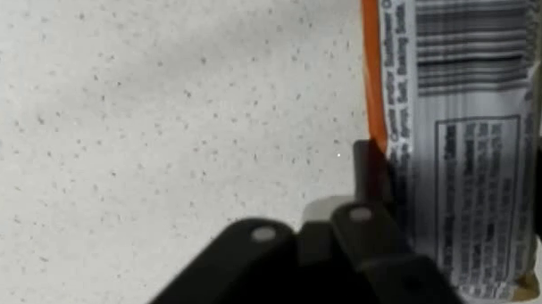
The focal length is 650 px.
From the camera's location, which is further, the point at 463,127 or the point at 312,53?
the point at 312,53

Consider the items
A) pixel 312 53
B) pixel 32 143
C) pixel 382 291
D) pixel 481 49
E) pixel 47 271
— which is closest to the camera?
pixel 382 291

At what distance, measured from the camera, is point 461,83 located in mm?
137

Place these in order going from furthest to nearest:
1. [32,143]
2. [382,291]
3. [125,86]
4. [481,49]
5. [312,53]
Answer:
[32,143] > [125,86] > [312,53] > [481,49] > [382,291]

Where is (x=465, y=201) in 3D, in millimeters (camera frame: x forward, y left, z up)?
(151, -46, -12)

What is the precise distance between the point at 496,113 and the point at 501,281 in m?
0.046

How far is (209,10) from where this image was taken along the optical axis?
31.3 cm

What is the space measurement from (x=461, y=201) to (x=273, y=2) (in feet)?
0.598

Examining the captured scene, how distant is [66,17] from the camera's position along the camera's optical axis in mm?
324

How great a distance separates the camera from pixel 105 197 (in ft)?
1.226

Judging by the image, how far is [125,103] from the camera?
1.127 ft

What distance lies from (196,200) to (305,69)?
0.327 feet

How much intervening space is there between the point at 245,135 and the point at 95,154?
83mm

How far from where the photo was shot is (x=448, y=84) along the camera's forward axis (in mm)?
138

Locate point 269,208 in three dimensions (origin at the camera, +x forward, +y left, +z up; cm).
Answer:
(36.4, 0.0, -3.1)

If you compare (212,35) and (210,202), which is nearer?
(212,35)

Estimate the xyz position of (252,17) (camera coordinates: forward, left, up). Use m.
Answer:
(0.312, 0.009, 0.065)

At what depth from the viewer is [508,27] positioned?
0.427ft

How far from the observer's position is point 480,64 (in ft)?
0.442

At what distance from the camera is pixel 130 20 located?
1.053 ft

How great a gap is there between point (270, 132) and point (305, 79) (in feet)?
0.116

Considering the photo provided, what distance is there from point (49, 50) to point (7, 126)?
52mm
